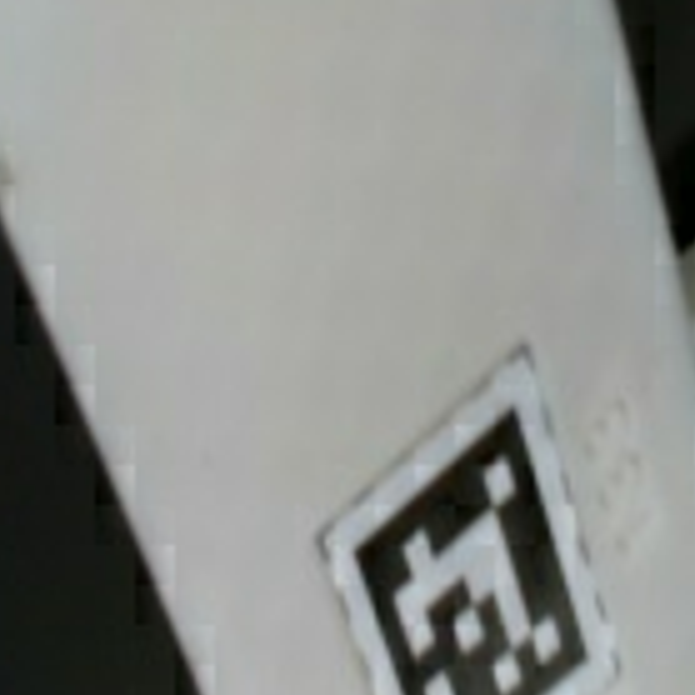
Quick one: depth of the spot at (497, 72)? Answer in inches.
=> 3.0in
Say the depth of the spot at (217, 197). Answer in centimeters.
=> 8.0cm
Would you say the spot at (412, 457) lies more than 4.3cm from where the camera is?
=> yes
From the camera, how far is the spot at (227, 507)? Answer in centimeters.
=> 8.6cm
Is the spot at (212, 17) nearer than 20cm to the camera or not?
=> yes
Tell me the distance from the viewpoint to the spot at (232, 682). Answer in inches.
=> 3.5in
